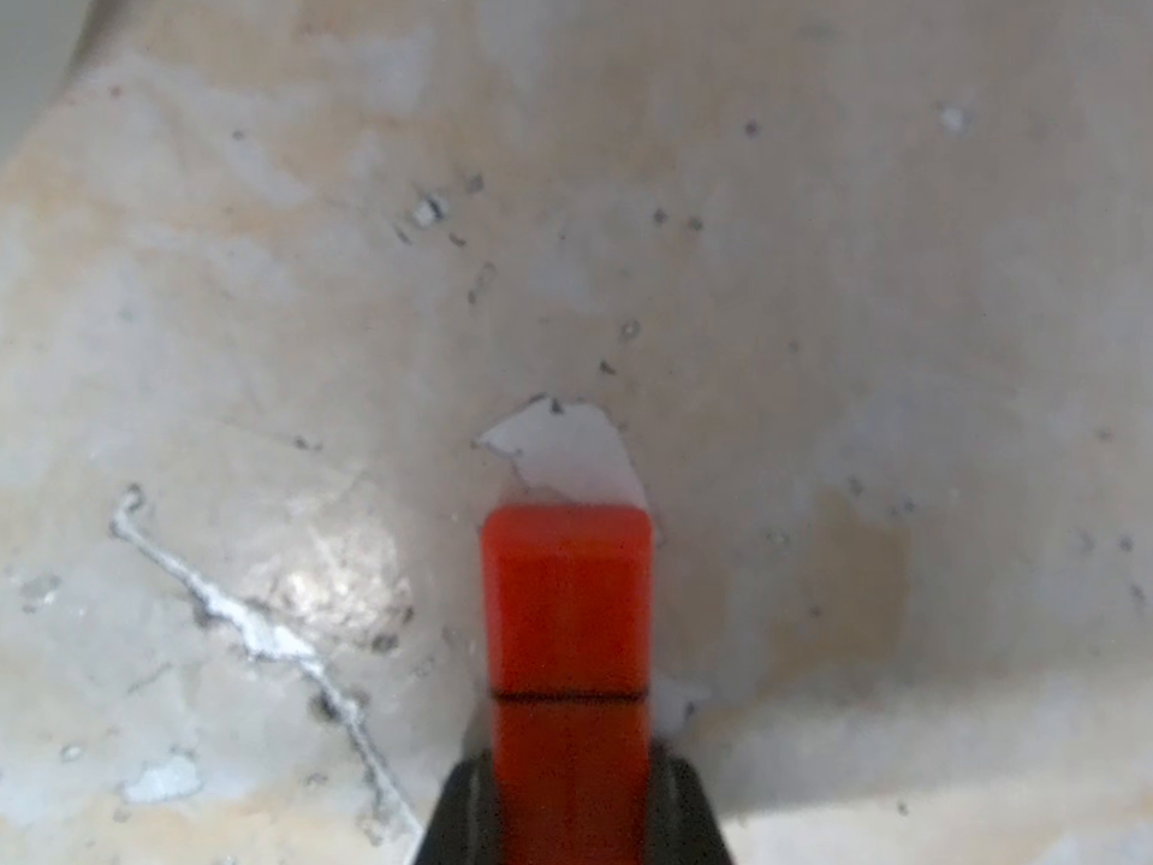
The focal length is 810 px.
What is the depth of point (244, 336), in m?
0.079
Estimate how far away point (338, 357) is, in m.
0.080
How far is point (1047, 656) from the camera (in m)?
0.089
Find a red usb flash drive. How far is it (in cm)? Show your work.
Location: (568, 620)
Endpoints: (494, 738), (649, 738)
Span in pixels = 649 − 494 = 155 px
Real span ≈ 1.6 cm
Distance = focal length × real span / span in pixels = 810 × 1.6 / 155 = 8.4 cm
